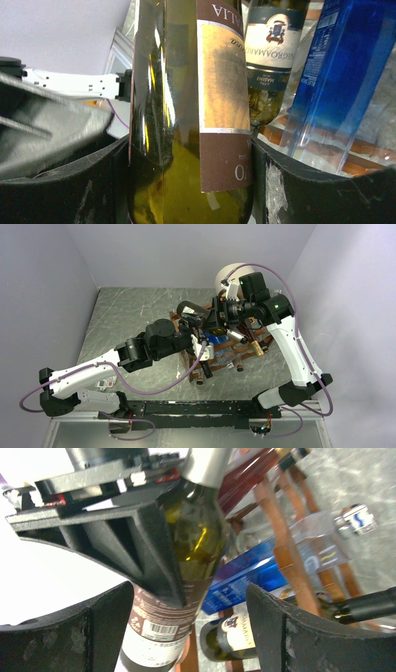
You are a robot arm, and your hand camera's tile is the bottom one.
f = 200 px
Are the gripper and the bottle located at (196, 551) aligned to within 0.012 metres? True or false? False
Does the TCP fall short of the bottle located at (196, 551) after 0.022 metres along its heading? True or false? False
